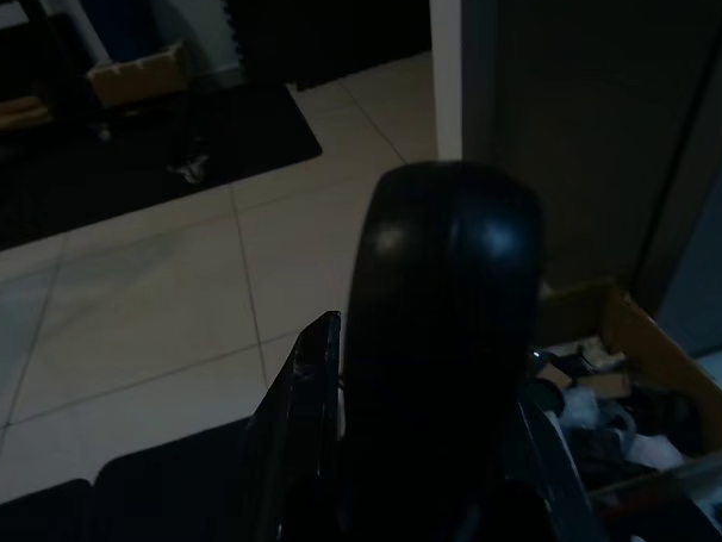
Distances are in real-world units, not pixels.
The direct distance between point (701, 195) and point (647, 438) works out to 12.1 inches.
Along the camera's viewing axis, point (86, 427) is 33.1 inches out.
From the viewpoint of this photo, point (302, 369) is 3.1 inches away.
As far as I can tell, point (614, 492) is 19.8 inches from the camera.
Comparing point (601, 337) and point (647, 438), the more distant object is point (601, 337).
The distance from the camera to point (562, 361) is 26.9 inches.
